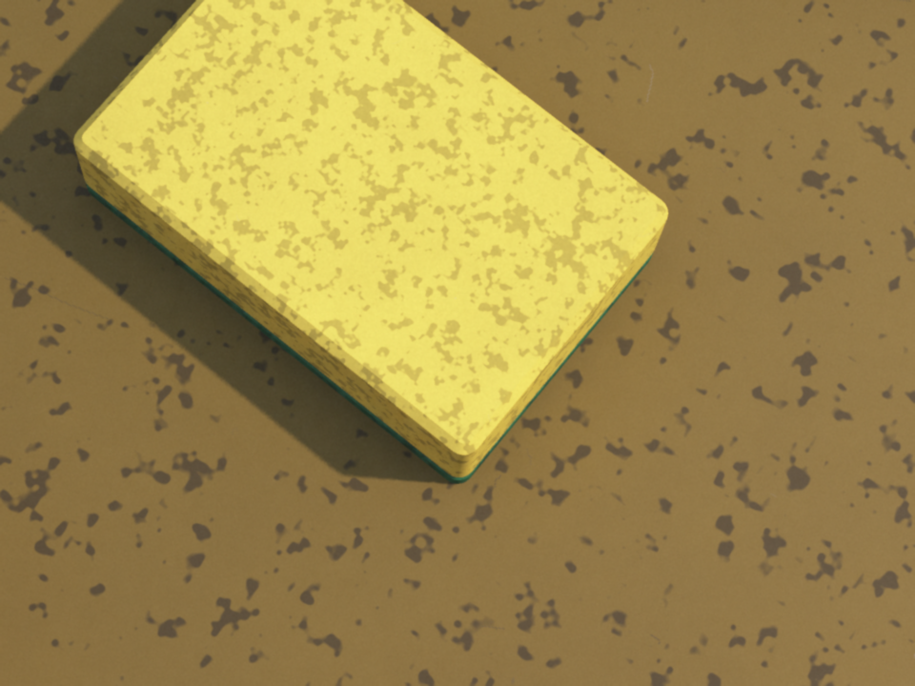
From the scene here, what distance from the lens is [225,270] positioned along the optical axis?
551 mm

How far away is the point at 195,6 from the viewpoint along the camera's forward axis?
56.4 cm

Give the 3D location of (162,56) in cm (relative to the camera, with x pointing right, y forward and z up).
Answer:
(-6.4, 56.0, 6.3)

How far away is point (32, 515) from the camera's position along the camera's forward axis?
1.858ft

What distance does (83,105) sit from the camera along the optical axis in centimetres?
59.1

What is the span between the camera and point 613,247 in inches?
21.79

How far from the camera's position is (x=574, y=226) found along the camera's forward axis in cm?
55.4

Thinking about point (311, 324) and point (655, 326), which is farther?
point (655, 326)

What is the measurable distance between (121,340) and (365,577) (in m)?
0.08

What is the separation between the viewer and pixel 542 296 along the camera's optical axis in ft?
1.80

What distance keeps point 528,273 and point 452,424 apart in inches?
1.46

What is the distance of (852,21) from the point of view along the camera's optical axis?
1.986 ft

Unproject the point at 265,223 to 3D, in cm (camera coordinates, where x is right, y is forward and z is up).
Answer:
(-4.1, 55.1, 2.6)

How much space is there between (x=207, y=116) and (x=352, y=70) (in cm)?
3.3

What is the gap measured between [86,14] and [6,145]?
0.04 metres

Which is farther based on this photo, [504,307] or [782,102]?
[782,102]
